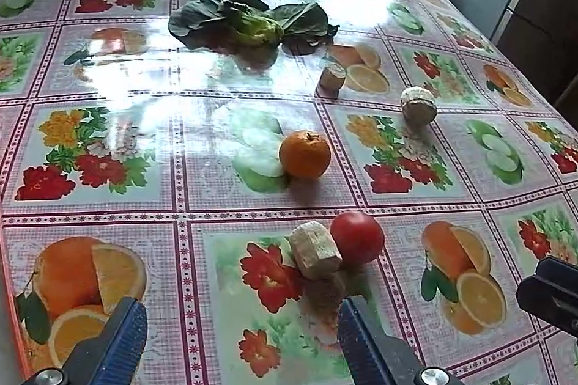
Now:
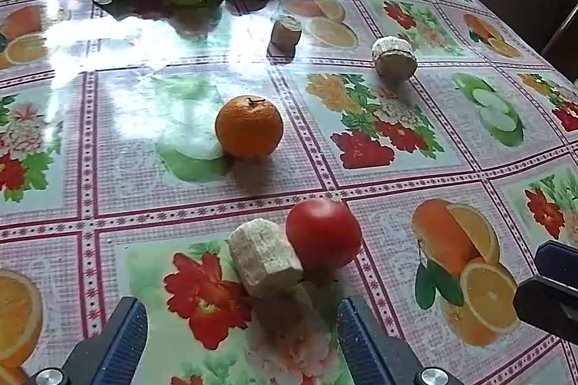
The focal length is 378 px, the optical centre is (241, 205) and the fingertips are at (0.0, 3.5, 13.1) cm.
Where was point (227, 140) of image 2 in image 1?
[289, 164]
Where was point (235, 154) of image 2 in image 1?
[294, 175]
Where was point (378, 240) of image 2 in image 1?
[395, 247]
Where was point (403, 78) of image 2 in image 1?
[424, 122]
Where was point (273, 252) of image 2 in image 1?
[323, 244]
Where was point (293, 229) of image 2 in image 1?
[335, 233]
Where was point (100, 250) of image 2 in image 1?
[192, 236]
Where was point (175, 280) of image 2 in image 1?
[249, 261]
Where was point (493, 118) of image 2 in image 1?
[497, 159]
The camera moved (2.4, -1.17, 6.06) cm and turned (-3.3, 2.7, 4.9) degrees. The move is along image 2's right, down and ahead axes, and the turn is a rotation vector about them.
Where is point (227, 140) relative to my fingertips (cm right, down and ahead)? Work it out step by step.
Match in image 1: (289, 164)
Lens distortion: small
Corrected for the turn = (289, 164) rotated by (3.3, -2.7, -4.9) degrees = (267, 139)
Disparity in x = 267 - 227 = 40 px
Pixels from centre = 267 - 241 = 26 px
Depth = (focal length * move right - pixels from centre * move ahead) / disparity = (378 * 2.4 - 26 * 6.06) / 40 = (907.2 - 157.56) / 40 = 749.64 / 40 = 18.7 cm
Right of the camera = (x - centre x) * depth / focal length = (227 - 241) * 18.7 / 378 = -0.7 cm
Down from the camera = (y - centre y) * depth / focal length = (140 - 205) * 18.7 / 378 = -3.2 cm
From the fingertips = (right, down, depth) - fingertips = (-0.7, -3.2, 18.7) - (0.0, 3.5, 13.1) = (-0.7, -6.7, 5.6) cm
Between the fingers? no
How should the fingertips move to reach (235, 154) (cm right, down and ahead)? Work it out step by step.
Match in image 1: (294, 175)
Lens distortion: small
Corrected for the turn = (294, 175) rotated by (3.3, -2.7, -4.9) degrees = (273, 150)
Disparity in x = 273 - 235 = 38 px
Pixels from centre = 273 - 241 = 32 px
Depth = (focal length * move right - pixels from centre * move ahead) / disparity = (378 * 2.4 - 32 * 6.06) / 38 = (907.2 - 193.92) / 38 = 713.28 / 38 = 18.8 cm
Right of the camera = (x - centre x) * depth / focal length = (235 - 241) * 18.8 / 378 = -0.3 cm
Down from the camera = (y - centre y) * depth / focal length = (154 - 205) * 18.8 / 378 = -2.5 cm
From the fingertips = (right, down, depth) - fingertips = (-0.3, -2.5, 18.8) - (0.0, 3.5, 13.1) = (-0.3, -6.0, 5.7) cm
Between the fingers? no
